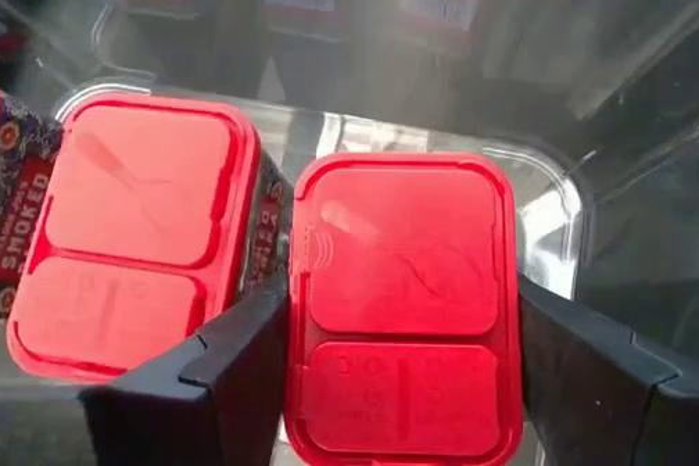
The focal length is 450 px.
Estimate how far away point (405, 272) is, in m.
0.09
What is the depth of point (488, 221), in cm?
9.1
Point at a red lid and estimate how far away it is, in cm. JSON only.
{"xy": [407, 373], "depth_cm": 8.6}
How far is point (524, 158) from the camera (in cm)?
18.6
